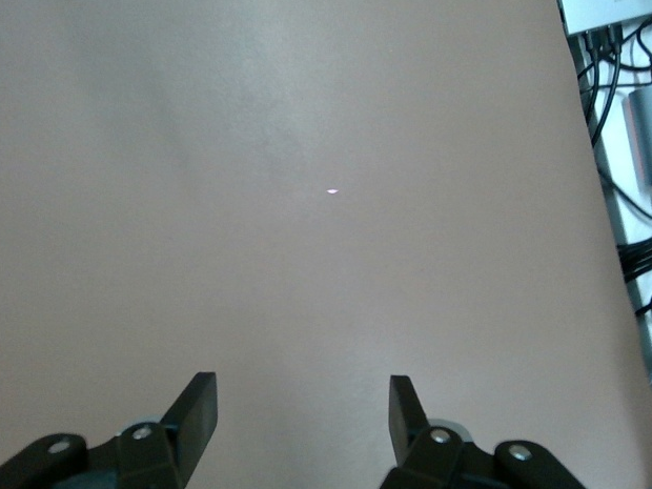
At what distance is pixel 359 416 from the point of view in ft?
1.25

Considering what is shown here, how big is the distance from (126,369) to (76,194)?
0.16 meters

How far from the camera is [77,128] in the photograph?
0.35m

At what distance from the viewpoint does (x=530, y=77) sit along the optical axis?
1.248ft

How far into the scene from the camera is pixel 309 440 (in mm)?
379

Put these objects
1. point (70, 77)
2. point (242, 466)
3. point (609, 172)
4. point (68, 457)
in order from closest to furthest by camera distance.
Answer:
point (68, 457) → point (70, 77) → point (242, 466) → point (609, 172)

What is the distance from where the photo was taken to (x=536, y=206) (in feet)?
1.27

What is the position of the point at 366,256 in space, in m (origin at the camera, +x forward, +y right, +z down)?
(0.376, 0.037, 0.011)

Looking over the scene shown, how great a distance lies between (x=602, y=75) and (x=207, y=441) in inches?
18.51

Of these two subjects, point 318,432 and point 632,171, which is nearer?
point 318,432

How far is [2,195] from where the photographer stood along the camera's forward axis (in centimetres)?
34.8

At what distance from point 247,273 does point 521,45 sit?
12.98 inches

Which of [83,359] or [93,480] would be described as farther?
[83,359]

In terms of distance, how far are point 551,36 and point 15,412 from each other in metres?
0.59

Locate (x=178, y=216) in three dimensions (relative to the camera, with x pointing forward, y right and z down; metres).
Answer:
(0.361, -0.131, -0.025)

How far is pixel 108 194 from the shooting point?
1.165 ft

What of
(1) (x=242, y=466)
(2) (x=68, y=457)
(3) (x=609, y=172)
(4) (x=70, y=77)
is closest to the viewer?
(2) (x=68, y=457)

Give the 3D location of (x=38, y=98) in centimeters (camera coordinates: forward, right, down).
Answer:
(34.7, -24.5, -12.4)

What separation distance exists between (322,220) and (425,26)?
0.655 feet

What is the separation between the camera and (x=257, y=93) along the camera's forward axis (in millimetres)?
362

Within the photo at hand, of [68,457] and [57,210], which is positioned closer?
[68,457]

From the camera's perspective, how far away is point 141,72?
35.3cm

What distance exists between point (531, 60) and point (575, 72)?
0.149 ft
